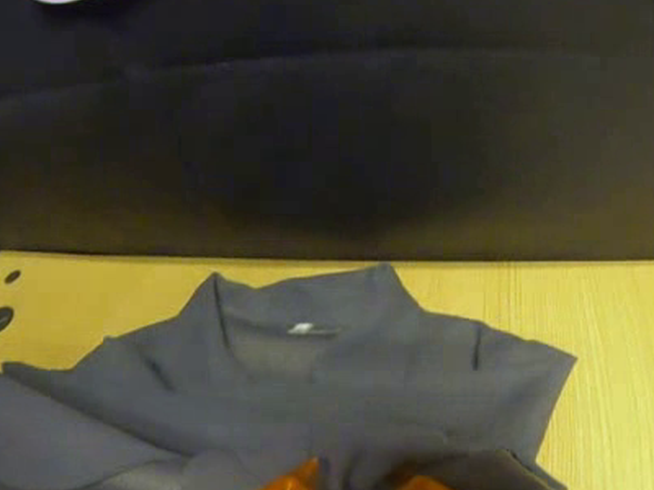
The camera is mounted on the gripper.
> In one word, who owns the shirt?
Unknown
> Depth reading at the garment near (x=308, y=374)? No need to be exact. Tell me briefly.
I'd say 377 mm.
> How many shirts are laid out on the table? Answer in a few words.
Just one shirt.
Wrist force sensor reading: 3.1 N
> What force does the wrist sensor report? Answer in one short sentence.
The wrist sensor reports a force of 3.1 N.
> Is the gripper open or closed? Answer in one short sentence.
The gripper looks open, with a gap between its two orange tips.
